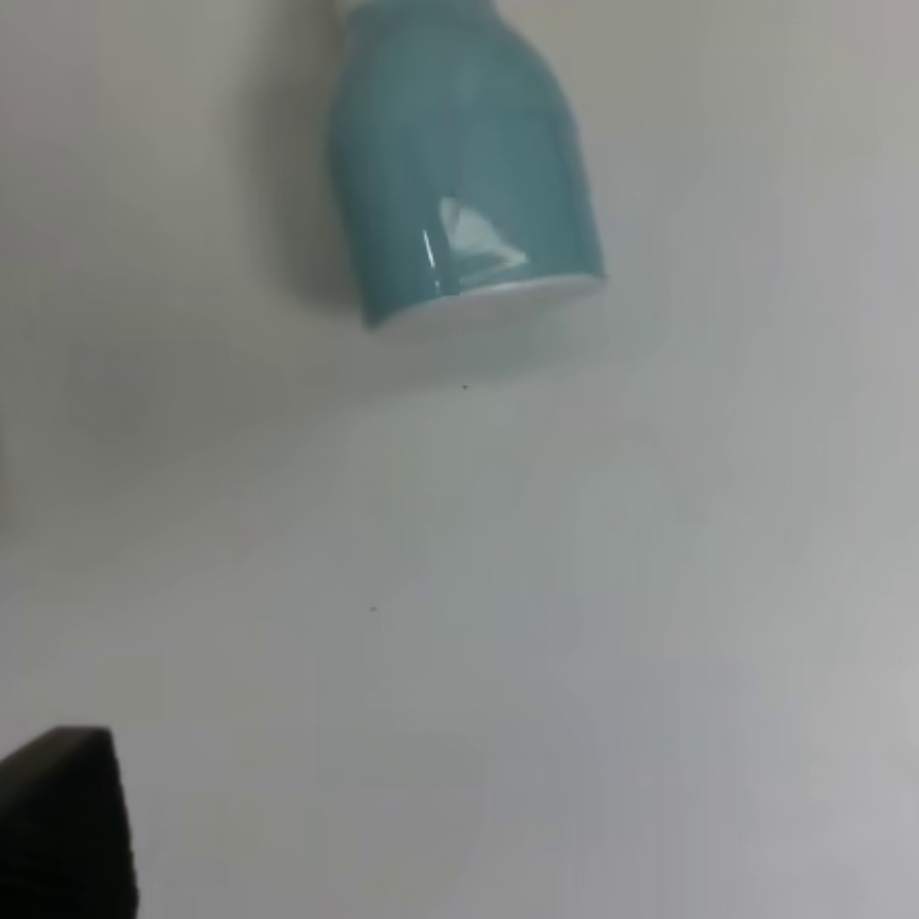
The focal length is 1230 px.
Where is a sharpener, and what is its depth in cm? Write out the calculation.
Position in the image: (462, 169)
Endpoints: (332, 183), (576, 132)
Size in the image = sqrt((576 - 332)**2 + (183 - 132)**2) = 249 px
Actual size ~ 6.1 cm
Distance = focal length * actual size / size in the image = 1230 * 6.1 / 249 = 30.1 cm
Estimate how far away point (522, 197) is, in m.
0.29
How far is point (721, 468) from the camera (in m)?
0.38
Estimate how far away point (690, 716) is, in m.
0.38
